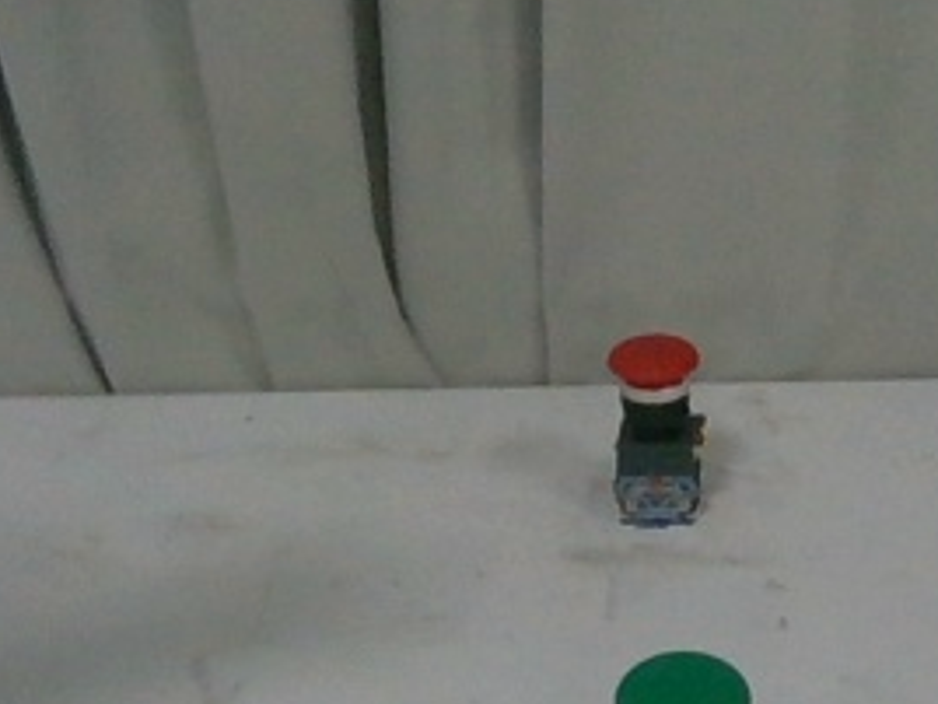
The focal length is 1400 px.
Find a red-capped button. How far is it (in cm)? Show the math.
Position in the image: (649, 362)
Edge pixels: (610, 362), (698, 362)
Size in pixels = 698 − 610 = 88 px
Physical size ≈ 3.6 cm
Depth = focal length × physical size ÷ size in pixels = 1400 × 3.6 ÷ 88 = 57.3 cm
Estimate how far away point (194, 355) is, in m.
0.695
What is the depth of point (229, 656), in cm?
53.1
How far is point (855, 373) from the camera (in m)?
0.696
